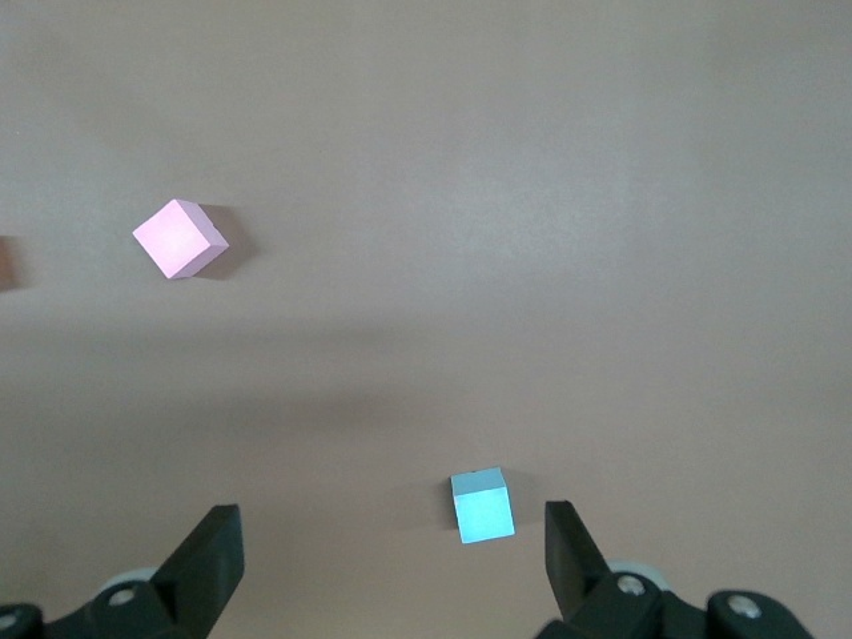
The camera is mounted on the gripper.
What's the z-distance of the light blue block from the camera? Round it. -> Approximately 58 centimetres.
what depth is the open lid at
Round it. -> Not visible.
